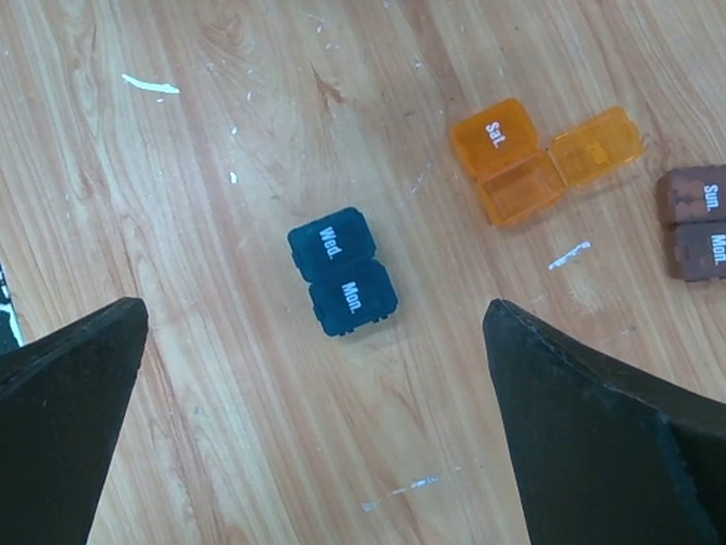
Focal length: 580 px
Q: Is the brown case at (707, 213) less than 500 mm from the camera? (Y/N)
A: Y.
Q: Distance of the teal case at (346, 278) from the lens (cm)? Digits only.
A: 28.6
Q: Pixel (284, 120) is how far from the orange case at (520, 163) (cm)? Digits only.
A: 12.8
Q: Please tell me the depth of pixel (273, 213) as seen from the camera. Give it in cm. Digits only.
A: 31.0
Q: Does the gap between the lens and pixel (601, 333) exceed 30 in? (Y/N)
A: N.
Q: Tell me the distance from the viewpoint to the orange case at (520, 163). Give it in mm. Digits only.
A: 293
